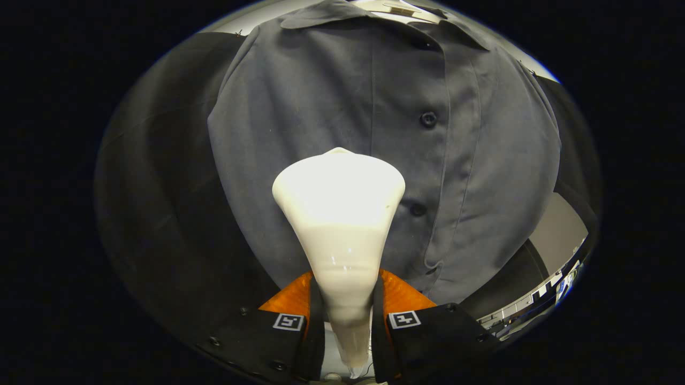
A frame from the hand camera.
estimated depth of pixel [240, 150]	17.0 cm
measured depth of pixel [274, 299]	8.8 cm
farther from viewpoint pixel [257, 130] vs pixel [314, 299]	Pixel [257, 130]
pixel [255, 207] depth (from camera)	19.4 cm
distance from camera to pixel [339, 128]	16.0 cm
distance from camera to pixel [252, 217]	19.8 cm
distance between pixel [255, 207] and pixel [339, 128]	14.7 cm
